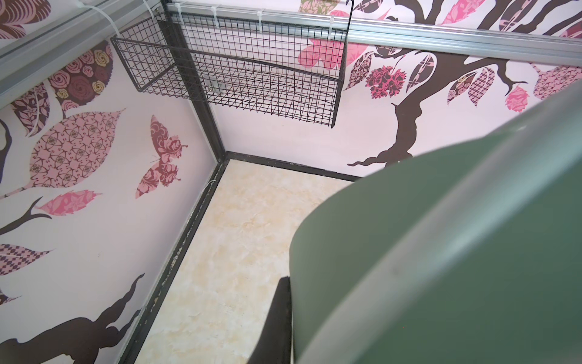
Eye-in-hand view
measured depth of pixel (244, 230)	0.582 meters
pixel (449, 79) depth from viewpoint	0.442 meters
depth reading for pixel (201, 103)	0.576 meters
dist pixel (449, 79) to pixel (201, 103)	0.616 meters
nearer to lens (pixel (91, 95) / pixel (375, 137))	pixel (91, 95)
